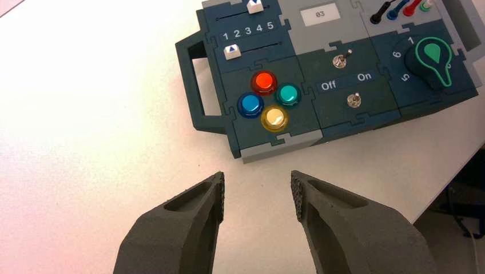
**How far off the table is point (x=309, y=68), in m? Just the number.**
0.087

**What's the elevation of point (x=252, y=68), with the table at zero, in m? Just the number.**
0.088

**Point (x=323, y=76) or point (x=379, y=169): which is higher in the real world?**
point (x=323, y=76)

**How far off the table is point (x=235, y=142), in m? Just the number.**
0.088

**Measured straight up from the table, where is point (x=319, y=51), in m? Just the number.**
0.087

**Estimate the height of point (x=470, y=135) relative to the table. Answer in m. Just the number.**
0.000

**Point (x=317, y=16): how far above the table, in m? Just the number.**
0.087

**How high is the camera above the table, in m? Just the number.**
0.382

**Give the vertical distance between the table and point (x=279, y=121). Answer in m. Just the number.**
0.096

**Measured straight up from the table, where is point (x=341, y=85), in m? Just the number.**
0.087

